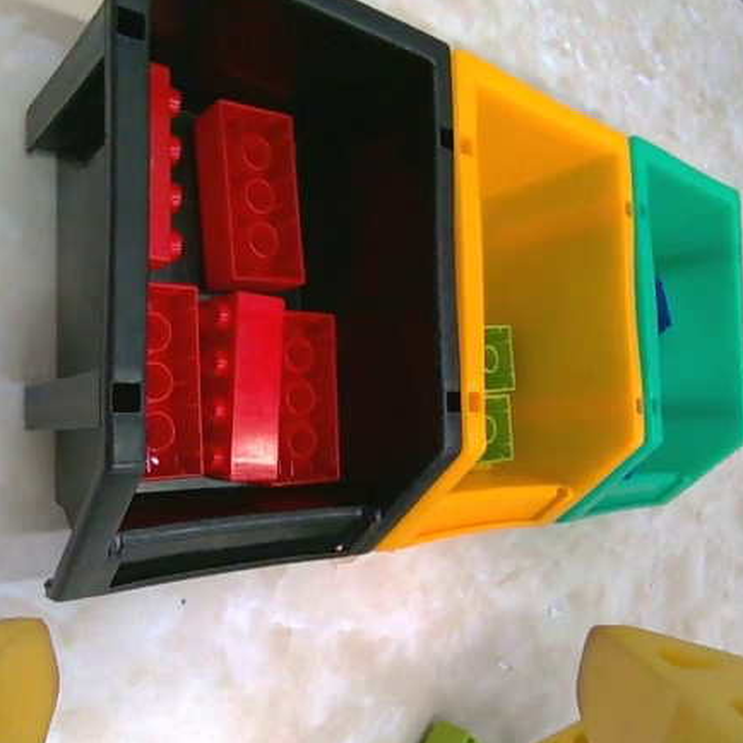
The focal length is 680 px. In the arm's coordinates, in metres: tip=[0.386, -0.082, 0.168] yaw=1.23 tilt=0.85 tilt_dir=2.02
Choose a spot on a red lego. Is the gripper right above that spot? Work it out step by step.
Red lego: pixel (245, 141)
Going straight down, the gripper lands at: (56, 570)
Error right in the picture ≈ 0.064 m
Error up in the picture ≈ 0.147 m
Picture right, in the arm's axes = (cos(yaw), sin(yaw)) = (cos(1.23), sin(1.23)) = (0.334, 0.942)
Picture up, in the arm's axes = (-sin(yaw), cos(yaw)) = (-0.942, 0.334)
Move = error right × picture right + error up × picture up = 0.064 × (0.334, 0.942) + 0.147 × (-0.942, 0.334) = (-0.117, 0.109) m
New position = tip + move = (0.386, -0.082) + (-0.117, 0.109) = (0.269, 0.027) m
Distance to move = √((-0.117)² + 0.109²) = 0.160 m
Lined up (within 0.02 m)? 0.160 ≥ 0.02, so no
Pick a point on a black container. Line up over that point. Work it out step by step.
Black container: pixel (363, 84)
Going straight down, the gripper lands at: (56, 570)
Error right in the picture ≈ 0.091 m
Error up in the picture ≈ 0.164 m
Picture right, in the arm's axes = (cos(yaw), sin(yaw)) = (cos(1.23), sin(1.23)) = (0.334, 0.942)
Picture up, in the arm's axes = (-sin(yaw), cos(yaw)) = (-0.942, 0.334)
Move = error right × picture right + error up × picture up = 0.091 × (0.334, 0.942) + 0.164 × (-0.942, 0.334) = (-0.124, 0.140) m
New position = tip + move = (0.386, -0.082) + (-0.124, 0.140) = (0.262, 0.058) m
Distance to move = √((-0.124)² + 0.140²) = 0.187 m
Lined up before moving (within 0.02 m)? 0.187 ≥ 0.02, so no
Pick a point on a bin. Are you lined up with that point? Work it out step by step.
Bin: pixel (687, 213)
Going straight down, the gripper lands at: (56, 570)
Error right in the picture ≈ 0.311 m
Error up in the picture ≈ 0.170 m
Picture right, in the arm's axes = (cos(yaw), sin(yaw)) = (cos(1.23), sin(1.23)) = (0.334, 0.942)
Picture up, in the arm's axes = (-sin(yaw), cos(yaw)) = (-0.942, 0.334)
Move = error right × picture right + error up × picture up = 0.311 × (0.334, 0.942) + 0.170 × (-0.942, 0.334) = (-0.056, 0.350) m
New position = tip + move = (0.386, -0.082) + (-0.056, 0.350) = (0.330, 0.268) m
Distance to move = √((-0.056)² + 0.350²) = 0.354 m
Lined up (within 0.02 m)? 0.354 ≥ 0.02, so no
